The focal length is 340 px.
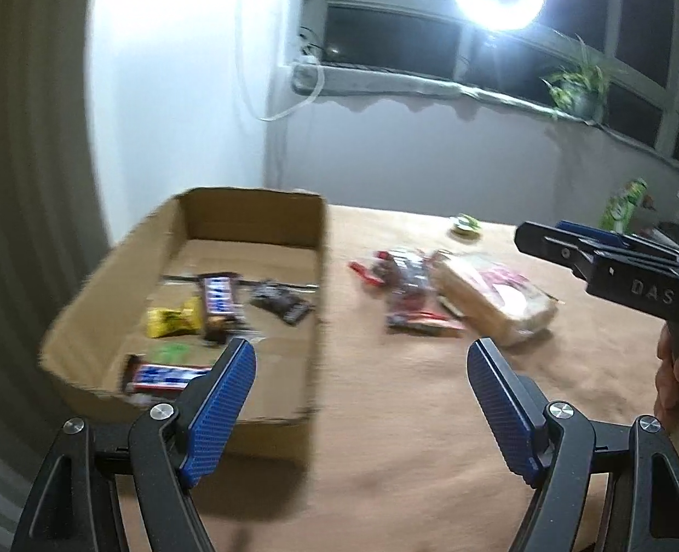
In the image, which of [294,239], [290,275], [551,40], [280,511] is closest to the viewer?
[280,511]

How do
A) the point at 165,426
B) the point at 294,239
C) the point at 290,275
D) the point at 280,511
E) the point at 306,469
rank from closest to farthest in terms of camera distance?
the point at 165,426 < the point at 280,511 < the point at 306,469 < the point at 290,275 < the point at 294,239

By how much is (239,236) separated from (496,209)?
0.794m

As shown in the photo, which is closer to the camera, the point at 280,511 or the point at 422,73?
the point at 280,511

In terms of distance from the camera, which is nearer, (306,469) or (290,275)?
(306,469)

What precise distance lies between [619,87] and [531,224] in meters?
2.117

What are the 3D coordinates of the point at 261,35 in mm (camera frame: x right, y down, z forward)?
(-170, -486, 550)

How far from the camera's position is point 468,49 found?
124.9cm

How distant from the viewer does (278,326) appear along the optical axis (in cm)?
26.8

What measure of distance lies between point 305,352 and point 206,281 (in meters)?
0.108

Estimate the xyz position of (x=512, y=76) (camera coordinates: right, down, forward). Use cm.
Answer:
(48.2, -55.8, 73.7)

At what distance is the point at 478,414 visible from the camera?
21.0cm

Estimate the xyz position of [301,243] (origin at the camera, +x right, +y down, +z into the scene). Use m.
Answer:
(-0.042, -0.036, 0.371)

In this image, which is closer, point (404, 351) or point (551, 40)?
point (404, 351)

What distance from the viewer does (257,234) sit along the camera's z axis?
0.367 m

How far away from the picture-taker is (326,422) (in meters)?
0.203

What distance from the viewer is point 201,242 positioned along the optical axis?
36.0 cm

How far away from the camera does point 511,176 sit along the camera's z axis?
33.18 inches

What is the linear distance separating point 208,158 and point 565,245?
1.477 ft

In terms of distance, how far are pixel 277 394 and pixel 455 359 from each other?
0.140 metres

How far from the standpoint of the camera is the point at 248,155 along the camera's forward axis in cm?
64.3

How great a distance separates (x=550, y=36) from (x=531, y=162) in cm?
108.4

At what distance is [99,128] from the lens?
18.3cm
